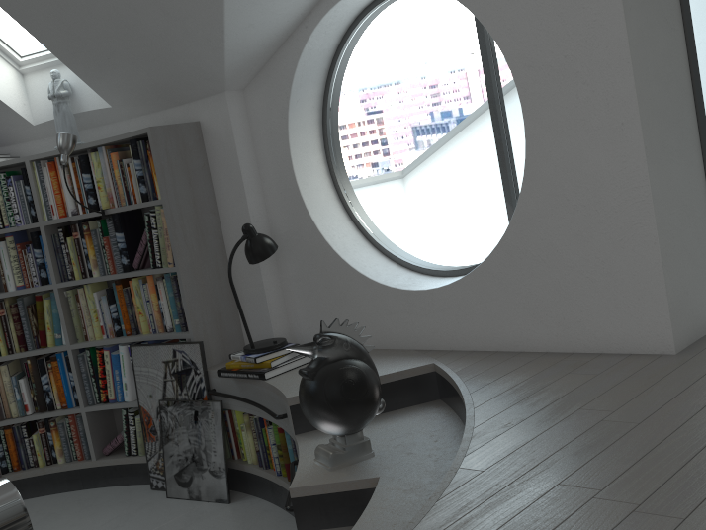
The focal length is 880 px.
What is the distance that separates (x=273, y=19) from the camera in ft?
14.0

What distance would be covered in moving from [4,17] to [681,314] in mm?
17214

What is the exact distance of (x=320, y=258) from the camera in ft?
15.4

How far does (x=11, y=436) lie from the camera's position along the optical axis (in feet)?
17.8

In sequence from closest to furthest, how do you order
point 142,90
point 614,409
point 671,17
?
point 614,409
point 671,17
point 142,90

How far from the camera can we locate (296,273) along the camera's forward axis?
487cm

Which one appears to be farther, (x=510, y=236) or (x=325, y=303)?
(x=325, y=303)

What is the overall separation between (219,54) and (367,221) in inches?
678

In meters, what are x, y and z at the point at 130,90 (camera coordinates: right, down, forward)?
(-1.27, -0.99, 4.97)

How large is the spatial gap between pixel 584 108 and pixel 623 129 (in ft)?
0.60

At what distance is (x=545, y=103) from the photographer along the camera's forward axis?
11.8ft

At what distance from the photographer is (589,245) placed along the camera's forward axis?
3590 mm

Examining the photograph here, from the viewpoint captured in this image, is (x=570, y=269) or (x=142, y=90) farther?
(x=142, y=90)

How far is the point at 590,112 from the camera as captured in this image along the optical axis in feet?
11.4

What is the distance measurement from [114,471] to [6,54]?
8.46ft

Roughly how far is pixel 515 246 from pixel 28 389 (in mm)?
3259

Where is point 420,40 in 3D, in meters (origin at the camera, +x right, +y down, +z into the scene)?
(2.61, -8.67, 33.71)

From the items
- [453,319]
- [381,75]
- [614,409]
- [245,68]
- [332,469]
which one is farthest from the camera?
[381,75]

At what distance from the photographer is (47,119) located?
5.32 m

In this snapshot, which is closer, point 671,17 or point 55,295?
point 671,17

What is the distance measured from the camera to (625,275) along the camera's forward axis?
3.51 meters

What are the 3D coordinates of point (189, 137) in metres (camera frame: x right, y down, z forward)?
(-0.92, -0.71, 4.90)

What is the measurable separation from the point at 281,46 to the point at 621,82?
191cm
